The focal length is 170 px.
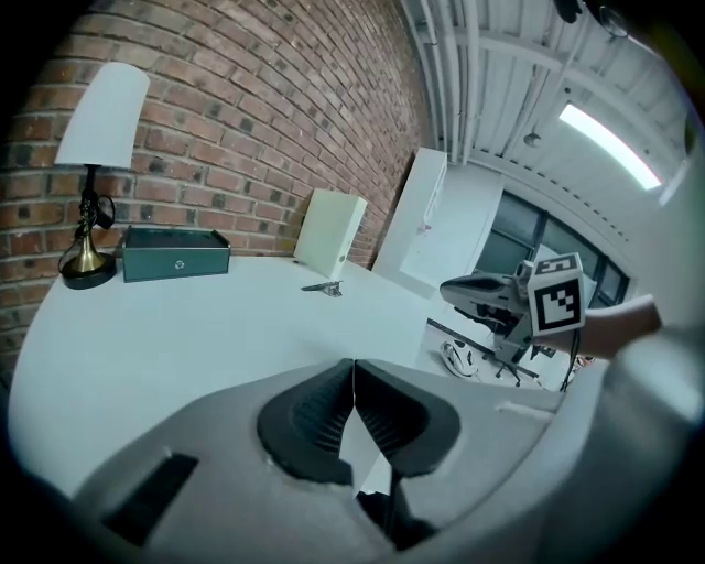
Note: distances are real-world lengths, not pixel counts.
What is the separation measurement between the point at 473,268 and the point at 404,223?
1.627 meters

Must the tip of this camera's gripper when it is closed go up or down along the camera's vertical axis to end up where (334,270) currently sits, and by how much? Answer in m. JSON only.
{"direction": "up", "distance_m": 0.087}

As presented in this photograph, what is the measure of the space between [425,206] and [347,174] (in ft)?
2.714

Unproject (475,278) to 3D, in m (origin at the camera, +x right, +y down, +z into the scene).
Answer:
(0.194, -0.002, 0.229)

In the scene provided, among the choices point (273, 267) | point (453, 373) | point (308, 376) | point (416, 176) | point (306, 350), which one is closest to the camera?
point (308, 376)

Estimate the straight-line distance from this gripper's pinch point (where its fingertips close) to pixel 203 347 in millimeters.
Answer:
227

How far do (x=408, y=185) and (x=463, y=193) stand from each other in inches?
60.60

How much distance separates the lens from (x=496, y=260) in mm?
2178

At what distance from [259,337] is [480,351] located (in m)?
3.025

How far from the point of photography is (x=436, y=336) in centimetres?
214.8

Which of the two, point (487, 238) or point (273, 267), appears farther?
point (487, 238)

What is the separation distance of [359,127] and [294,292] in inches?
33.94

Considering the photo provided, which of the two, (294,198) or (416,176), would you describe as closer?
(294,198)

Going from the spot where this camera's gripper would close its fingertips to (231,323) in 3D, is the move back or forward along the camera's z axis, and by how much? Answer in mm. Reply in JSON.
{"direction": "forward", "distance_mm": 131}

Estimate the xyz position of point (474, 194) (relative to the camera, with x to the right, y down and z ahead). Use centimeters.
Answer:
(187.2, -131.0, 206.4)

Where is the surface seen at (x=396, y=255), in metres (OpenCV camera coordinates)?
(0.389, -0.218, 1.453)

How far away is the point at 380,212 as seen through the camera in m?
1.320

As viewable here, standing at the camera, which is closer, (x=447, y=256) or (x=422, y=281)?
(x=422, y=281)

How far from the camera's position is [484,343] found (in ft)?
7.048

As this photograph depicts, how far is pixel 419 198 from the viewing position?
1.307 m

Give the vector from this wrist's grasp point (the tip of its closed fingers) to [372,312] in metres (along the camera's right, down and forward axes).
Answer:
(0.053, 0.046, 0.385)

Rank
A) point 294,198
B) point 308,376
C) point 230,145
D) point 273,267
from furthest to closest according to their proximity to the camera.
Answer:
point 294,198, point 273,267, point 230,145, point 308,376

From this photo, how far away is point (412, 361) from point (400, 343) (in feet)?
0.204

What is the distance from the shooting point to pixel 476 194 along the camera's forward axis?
2051 millimetres

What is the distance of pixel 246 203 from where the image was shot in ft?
1.493

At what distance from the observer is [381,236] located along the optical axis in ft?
5.202

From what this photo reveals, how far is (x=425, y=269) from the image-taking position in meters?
2.489
